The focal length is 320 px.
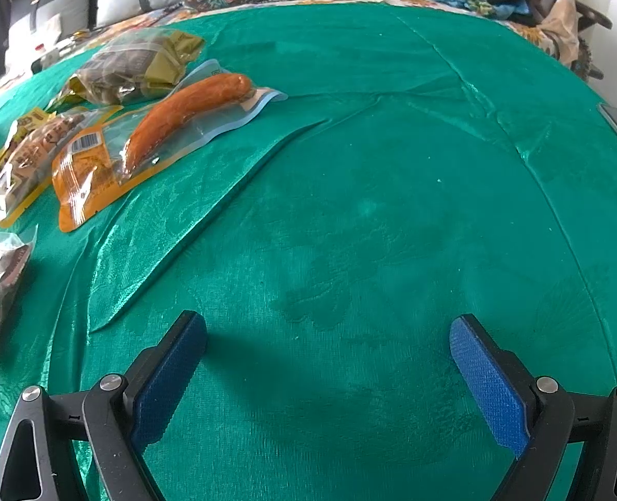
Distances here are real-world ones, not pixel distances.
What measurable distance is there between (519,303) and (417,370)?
57mm

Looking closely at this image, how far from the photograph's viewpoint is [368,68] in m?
0.238

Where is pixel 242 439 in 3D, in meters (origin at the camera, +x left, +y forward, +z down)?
(0.023, 0.095, 0.066)

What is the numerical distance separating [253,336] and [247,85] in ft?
0.563

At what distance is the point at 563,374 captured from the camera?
0.095 meters

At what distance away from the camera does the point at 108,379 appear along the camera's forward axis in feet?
0.228

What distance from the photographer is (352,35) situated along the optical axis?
0.294 meters

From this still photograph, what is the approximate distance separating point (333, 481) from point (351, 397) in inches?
1.25

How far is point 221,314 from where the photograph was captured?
122 millimetres

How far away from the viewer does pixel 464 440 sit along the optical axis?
89mm

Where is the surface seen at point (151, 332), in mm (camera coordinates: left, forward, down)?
(65, 118, 35)

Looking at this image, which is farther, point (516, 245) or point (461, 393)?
point (516, 245)

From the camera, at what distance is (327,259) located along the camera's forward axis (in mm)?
135

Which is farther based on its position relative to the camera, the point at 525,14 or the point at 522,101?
the point at 525,14

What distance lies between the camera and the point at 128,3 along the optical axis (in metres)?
0.806

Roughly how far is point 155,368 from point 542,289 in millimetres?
156

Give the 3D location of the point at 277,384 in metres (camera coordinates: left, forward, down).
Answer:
(0.011, 0.106, 0.048)

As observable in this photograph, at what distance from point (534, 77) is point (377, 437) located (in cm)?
37.3

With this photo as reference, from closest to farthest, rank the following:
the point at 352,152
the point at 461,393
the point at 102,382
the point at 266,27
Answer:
the point at 102,382, the point at 461,393, the point at 352,152, the point at 266,27

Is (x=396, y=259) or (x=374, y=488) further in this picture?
(x=396, y=259)

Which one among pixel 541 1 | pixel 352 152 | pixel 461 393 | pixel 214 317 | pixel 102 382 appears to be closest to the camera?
pixel 102 382

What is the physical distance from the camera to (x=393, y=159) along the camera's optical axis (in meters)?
0.168

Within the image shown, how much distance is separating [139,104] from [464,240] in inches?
10.57
